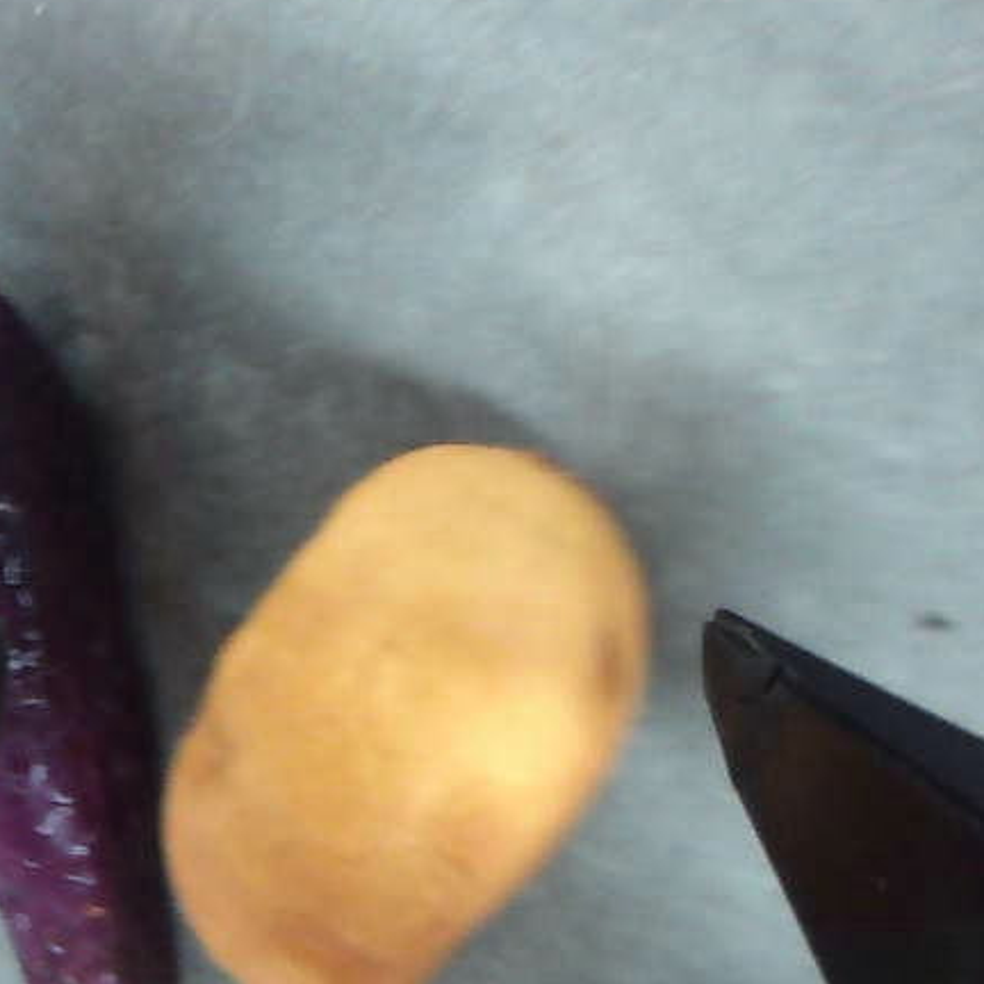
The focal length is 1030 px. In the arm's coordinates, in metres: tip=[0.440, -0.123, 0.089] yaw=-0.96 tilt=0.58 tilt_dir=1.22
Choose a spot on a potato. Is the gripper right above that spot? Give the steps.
Potato: at (411, 716)
Going straight down, the gripper lands at: (397, 641)
Error right in the picture ≈ 0.001 m
Error up in the picture ≈ -0.011 m
Picture right, in the arm's axes = (cos(yaw), sin(yaw)) = (cos(-0.96), sin(-0.96)) = (0.574, -0.819)
Picture up, in the arm's axes = (-sin(yaw), cos(yaw)) = (0.819, 0.574)
Move = error right × picture right + error up × picture up = 0.001 × (0.574, -0.819) + (-0.011) × (0.819, 0.574) = (-0.008, -0.007) m
Goal = tip + move = (0.440, -0.123) + (-0.008, -0.007) = (0.432, -0.130) m
Length of the move = √((-0.008)² + (-0.007)²) = 0.011 m
Lined up (within 0.02 m)? 0.011 < 0.02, so yes
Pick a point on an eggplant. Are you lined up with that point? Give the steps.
Eggplant: at (3, 579)
Going straight down, the gripper lands at: (397, 641)
Error right in the picture ≈ -0.085 m
Error up in the picture ≈ 0.008 m
Picture right, in the arm's axes = (cos(yaw), sin(yaw)) = (cos(-0.96), sin(-0.96)) = (0.574, -0.819)
Picture up, in the arm's axes = (-sin(yaw), cos(yaw)) = (0.819, 0.574)
Move = error right × picture right + error up × picture up = -0.085 × (0.574, -0.819) + 0.008 × (0.819, 0.574) = (-0.042, 0.074) m
Goal = tip + move = (0.440, -0.123) + (-0.042, 0.074) = (0.398, -0.049) m
Length of the move = √((-0.042)² + 0.074²) = 0.085 m
Lined up (within 0.02 m)? 0.085 ≥ 0.02, so no
